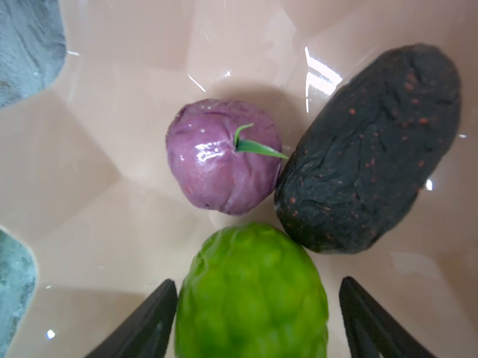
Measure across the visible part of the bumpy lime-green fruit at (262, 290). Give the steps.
True span ≈ 5.7 cm
Edge pixels: (181, 290), (323, 290)
Span in the image = 323 - 181 = 142 px
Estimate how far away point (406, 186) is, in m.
0.07
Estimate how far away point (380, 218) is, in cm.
7.4
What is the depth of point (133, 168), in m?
0.12
